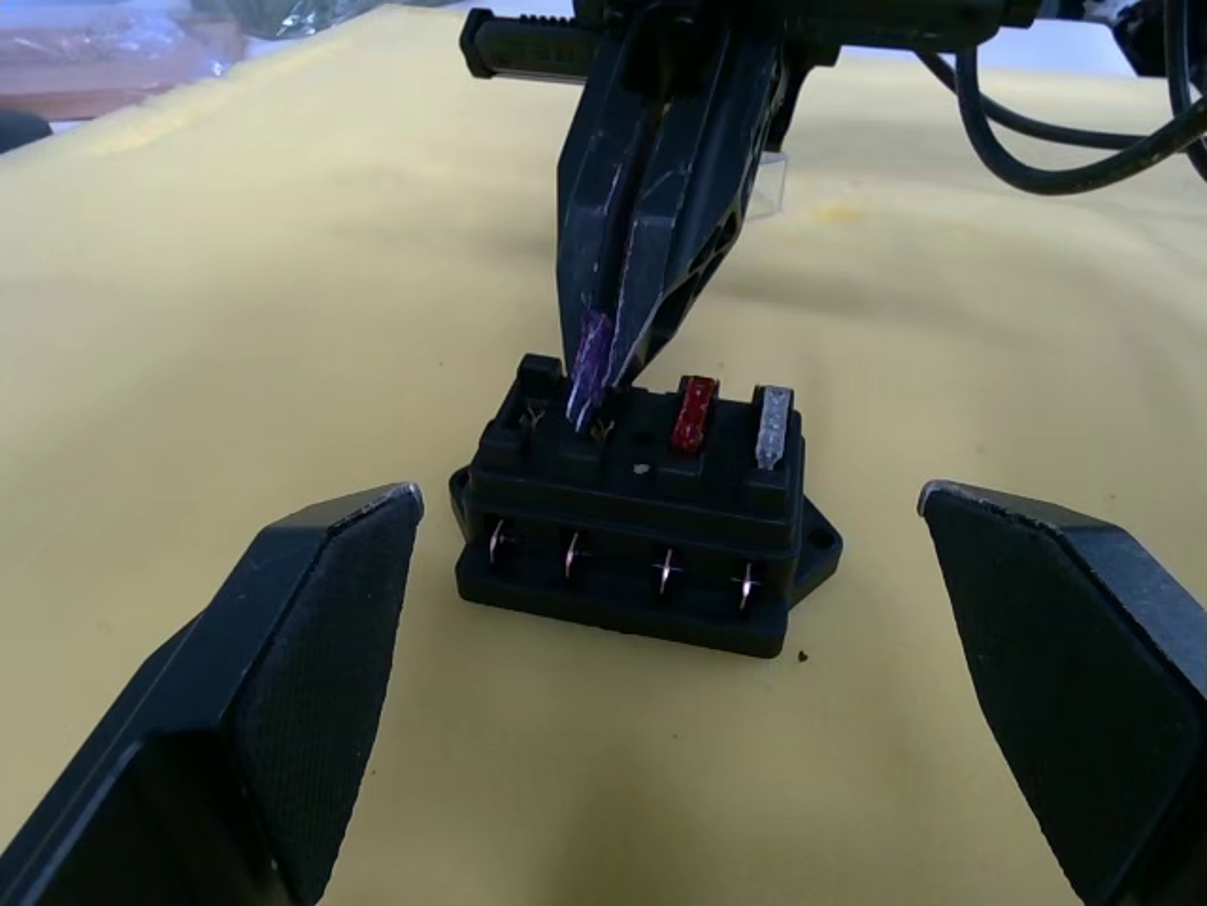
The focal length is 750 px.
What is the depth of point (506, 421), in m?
0.143
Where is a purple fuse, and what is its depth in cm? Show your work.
Location: (591, 361)
Endpoints: (582, 428), (598, 310)
Apparent span = sqrt((598 - 582)^2 + (428 - 310)^2) = 119 px
Physical span: about 2.1 cm
Depth = focal length * physical span / apparent span = 750 * 2.1 / 119 = 13.2 cm
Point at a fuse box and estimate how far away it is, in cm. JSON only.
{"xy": [642, 516], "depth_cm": 13.5}
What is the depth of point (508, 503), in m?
0.140
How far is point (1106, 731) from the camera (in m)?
0.066
